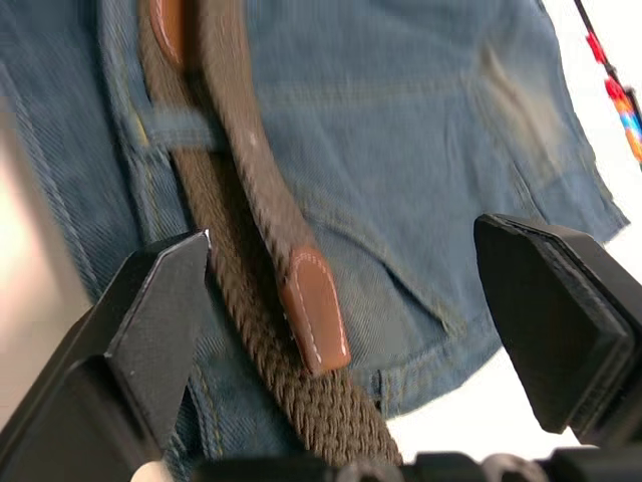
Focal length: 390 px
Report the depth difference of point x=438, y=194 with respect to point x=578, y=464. Approximately 6.6 inches
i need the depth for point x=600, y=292 Approximately 2.5 inches
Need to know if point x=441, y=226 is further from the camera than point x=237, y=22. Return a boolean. True
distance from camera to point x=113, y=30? Approximately 4.8 inches
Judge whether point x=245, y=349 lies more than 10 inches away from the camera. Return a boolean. False
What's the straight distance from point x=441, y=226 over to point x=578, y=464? Approximately 6.5 inches
